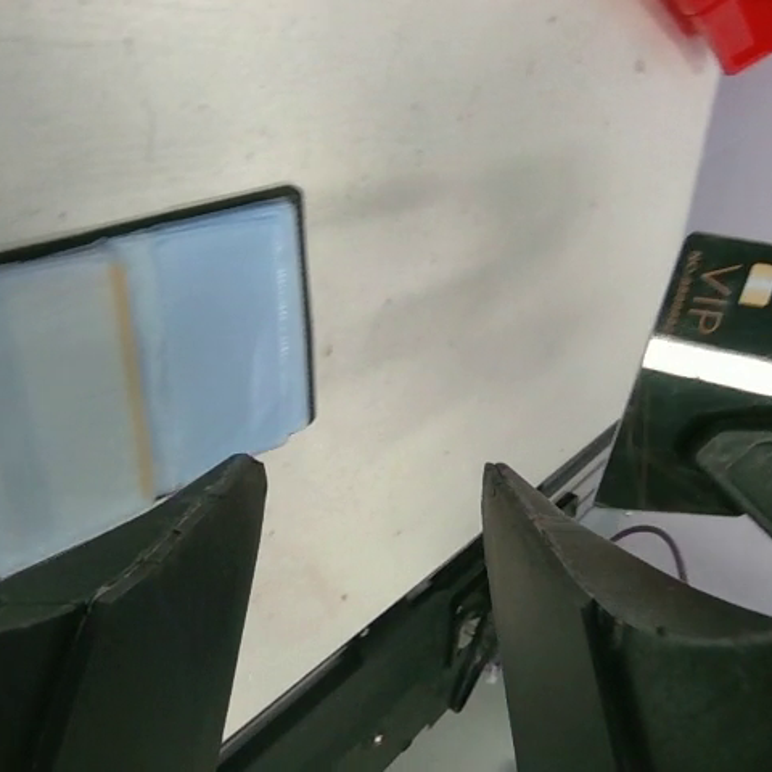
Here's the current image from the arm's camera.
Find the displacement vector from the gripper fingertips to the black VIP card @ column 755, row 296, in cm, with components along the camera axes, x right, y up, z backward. (10.5, 4.4, -4.1)
